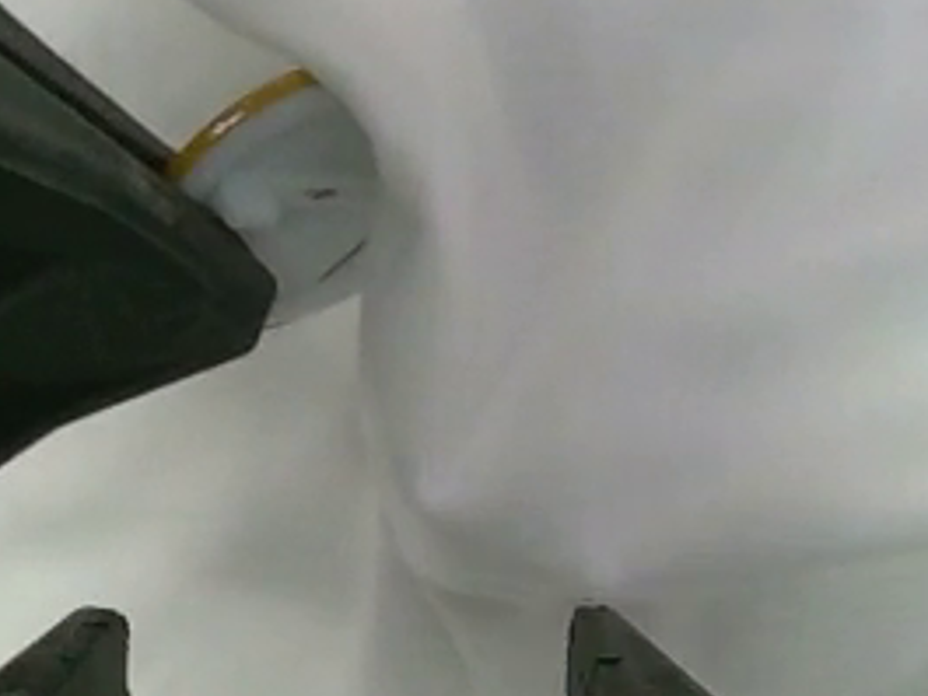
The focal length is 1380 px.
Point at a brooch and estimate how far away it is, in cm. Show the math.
Pixel: (281, 194)
Edges: (240, 233), (372, 147)
Size in the image = sqrt((372 - 240)^2 + (233 - 147)^2) = 158 px
Real size: about 1.7 cm
Distance = focal length * real size / size in the image = 1380 * 1.7 / 158 = 14.8 cm
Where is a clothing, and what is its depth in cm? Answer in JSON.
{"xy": [912, 211], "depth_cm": 15.8}
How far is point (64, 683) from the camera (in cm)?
11.9
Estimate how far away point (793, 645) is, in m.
0.17
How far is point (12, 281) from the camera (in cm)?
12.1
